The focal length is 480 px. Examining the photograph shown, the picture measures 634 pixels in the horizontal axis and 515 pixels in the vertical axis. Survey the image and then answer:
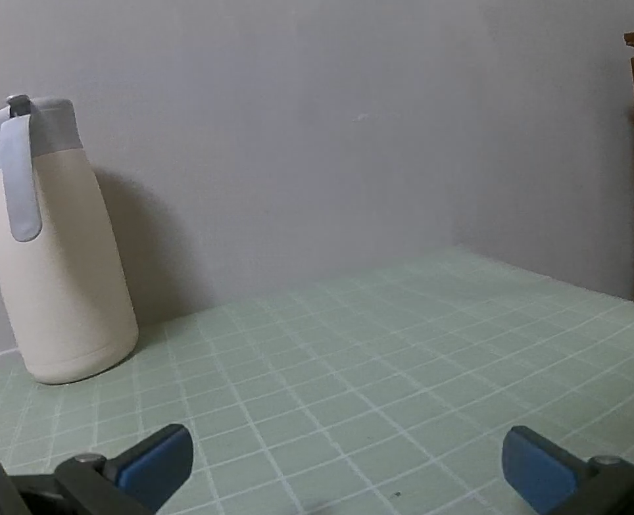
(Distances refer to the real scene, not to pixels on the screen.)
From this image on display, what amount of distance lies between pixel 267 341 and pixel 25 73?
1.419ft

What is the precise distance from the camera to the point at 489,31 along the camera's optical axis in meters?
0.676

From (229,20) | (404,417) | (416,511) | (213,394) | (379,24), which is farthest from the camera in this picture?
(379,24)

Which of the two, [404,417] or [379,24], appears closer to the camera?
[404,417]

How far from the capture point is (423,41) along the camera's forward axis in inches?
25.30

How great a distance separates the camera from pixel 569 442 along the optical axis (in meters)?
0.226

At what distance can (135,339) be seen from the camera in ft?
1.570

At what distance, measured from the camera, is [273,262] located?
2.018 feet

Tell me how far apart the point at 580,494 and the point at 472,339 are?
1.084 feet

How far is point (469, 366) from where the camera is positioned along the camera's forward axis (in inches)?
13.30

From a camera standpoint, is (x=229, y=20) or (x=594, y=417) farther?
(x=229, y=20)

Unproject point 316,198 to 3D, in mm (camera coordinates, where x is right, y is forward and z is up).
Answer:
(-1, 624, 75)

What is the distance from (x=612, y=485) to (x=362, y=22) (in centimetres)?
65.1

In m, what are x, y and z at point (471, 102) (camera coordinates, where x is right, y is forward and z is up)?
(0.225, 0.680, 0.235)

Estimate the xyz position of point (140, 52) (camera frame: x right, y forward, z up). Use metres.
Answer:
(-0.213, 0.528, 0.250)

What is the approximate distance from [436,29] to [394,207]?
0.275 metres

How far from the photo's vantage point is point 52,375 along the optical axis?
41.7 cm

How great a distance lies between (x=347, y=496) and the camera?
0.730ft

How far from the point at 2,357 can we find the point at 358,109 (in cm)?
55.5

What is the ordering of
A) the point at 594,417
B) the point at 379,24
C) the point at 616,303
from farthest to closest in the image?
1. the point at 379,24
2. the point at 616,303
3. the point at 594,417

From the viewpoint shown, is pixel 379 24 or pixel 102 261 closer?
pixel 102 261

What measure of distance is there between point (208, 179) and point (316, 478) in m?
0.416

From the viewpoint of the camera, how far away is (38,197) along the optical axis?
0.388 metres
